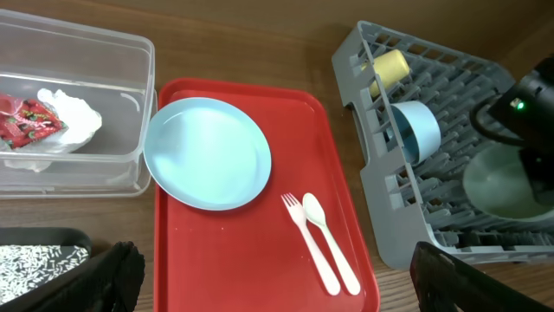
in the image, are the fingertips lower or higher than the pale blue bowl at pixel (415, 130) lower
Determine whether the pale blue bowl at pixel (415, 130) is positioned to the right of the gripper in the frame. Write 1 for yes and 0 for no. 1
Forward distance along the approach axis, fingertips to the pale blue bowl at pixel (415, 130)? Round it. 13 in
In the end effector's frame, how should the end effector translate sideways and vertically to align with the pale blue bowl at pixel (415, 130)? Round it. right by 9 in; down by 3 in
